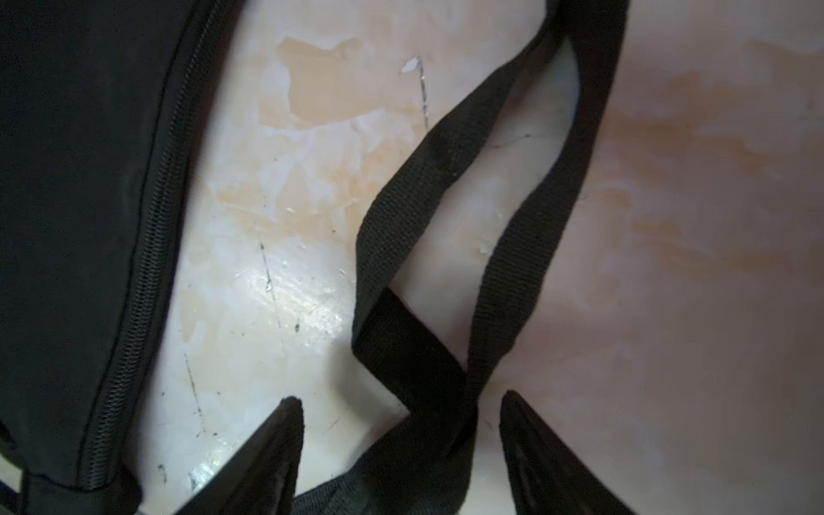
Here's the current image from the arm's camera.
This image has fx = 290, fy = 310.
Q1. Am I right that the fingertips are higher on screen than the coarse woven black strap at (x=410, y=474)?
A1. Yes.

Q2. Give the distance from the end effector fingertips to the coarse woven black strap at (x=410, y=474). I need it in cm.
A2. 2.5cm from the fingertips.

